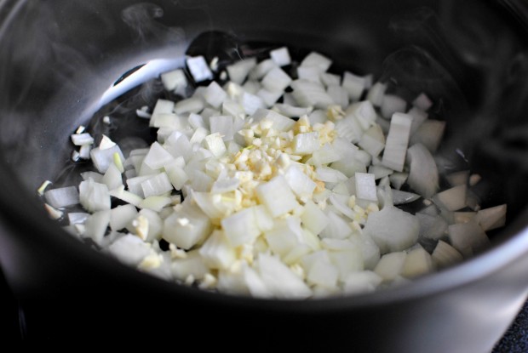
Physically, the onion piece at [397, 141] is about 0.02 m in length.
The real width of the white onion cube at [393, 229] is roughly 0.02 m.
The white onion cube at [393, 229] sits 0.31 m from the camera.
